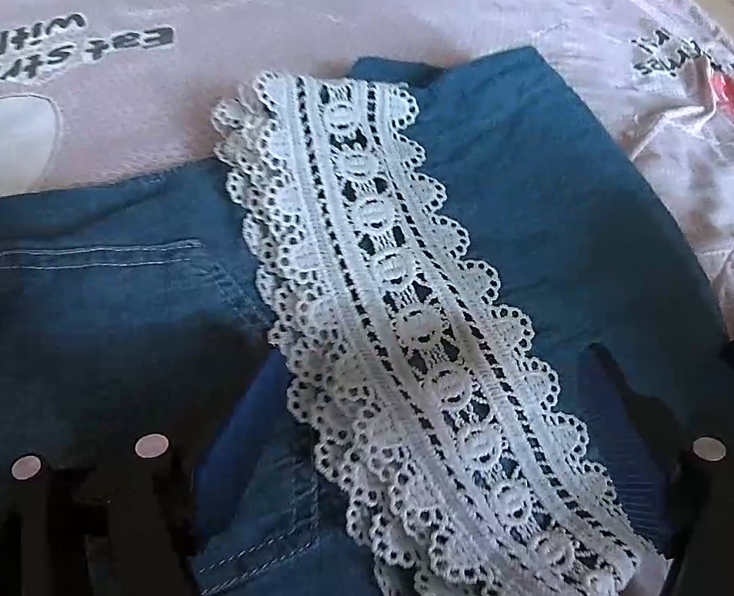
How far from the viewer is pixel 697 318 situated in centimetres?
16.4

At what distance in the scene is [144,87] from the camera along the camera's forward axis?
19.7cm

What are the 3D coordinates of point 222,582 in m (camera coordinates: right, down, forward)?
(-0.037, 0.071, 0.099)

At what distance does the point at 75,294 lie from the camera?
0.12 m

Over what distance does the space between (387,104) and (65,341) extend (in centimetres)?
14.0

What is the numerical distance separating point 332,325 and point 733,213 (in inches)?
9.72

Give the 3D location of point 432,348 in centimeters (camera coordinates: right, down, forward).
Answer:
(1.9, 1.5, 13.6)

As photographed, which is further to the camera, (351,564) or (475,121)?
(475,121)

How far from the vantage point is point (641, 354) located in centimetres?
15.5

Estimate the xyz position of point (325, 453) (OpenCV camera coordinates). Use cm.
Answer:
(-1.2, 4.2, 12.3)

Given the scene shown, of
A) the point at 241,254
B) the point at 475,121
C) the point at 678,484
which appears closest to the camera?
the point at 678,484

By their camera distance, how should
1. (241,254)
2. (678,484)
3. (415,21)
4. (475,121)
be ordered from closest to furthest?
(678,484), (241,254), (475,121), (415,21)

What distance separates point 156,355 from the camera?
0.397 ft

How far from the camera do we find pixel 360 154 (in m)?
0.16

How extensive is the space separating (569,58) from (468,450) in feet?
0.95

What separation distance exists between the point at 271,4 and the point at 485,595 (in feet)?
1.01

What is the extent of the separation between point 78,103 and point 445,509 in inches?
8.97

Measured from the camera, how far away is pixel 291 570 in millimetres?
106

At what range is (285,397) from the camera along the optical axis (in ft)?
0.40

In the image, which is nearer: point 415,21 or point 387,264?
point 387,264

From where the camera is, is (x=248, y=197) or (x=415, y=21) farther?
(x=415, y=21)

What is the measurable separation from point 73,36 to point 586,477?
12.74 inches

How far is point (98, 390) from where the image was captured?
0.11 meters
